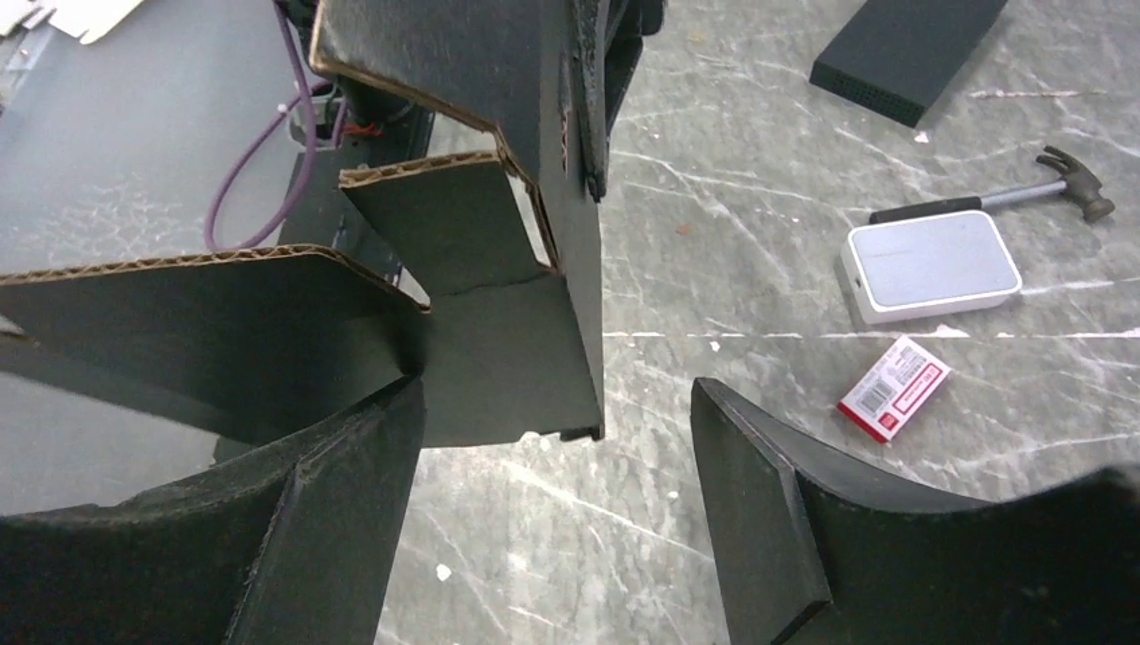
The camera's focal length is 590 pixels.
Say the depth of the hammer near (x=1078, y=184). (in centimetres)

Estimated at 43.5 cm.

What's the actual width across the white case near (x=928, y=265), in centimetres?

About 7.3 cm across.

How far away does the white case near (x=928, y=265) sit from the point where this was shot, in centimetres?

Maybe 41.3 cm.

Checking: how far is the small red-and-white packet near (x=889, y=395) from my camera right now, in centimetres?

38.4 cm, roughly.

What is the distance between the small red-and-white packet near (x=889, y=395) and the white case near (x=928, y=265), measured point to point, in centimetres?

They're about 10.3 cm apart.

